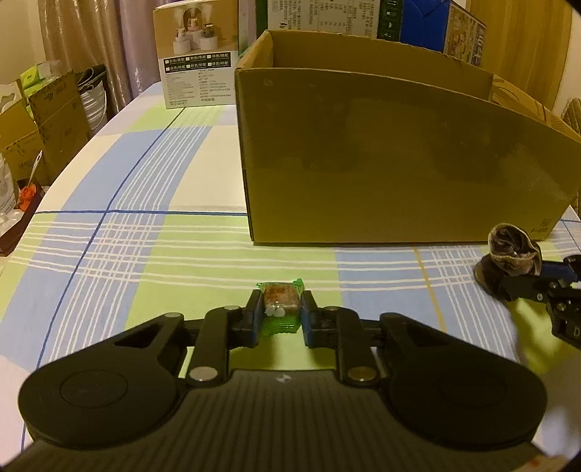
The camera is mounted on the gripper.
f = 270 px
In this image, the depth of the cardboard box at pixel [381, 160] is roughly 146 millimeters.
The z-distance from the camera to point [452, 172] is 148 millimeters.
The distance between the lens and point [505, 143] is 127 millimeters.
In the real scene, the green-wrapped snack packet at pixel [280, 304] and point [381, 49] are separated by 311 millimeters, point to point.
